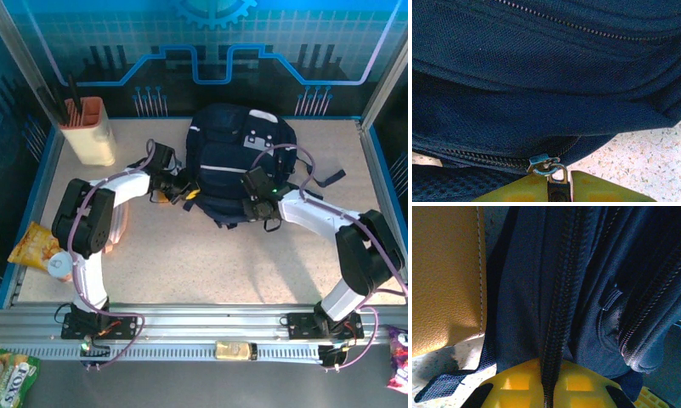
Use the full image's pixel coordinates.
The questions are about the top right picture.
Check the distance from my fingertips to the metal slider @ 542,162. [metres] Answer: About 0.014 m straight-line.
